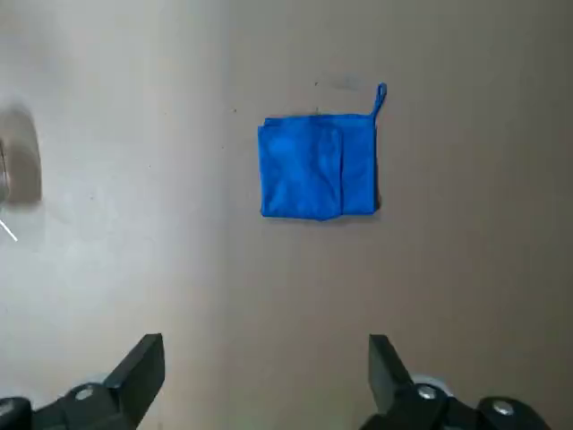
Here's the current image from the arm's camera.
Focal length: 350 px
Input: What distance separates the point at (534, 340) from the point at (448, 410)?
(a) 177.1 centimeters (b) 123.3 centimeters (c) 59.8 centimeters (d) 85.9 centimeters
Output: c
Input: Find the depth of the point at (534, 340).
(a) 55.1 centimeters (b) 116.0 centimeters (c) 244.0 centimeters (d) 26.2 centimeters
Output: a
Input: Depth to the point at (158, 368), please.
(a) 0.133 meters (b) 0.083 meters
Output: a
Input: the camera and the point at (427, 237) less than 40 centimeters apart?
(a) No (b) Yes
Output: a
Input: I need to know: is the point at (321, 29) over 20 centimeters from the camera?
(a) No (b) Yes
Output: b
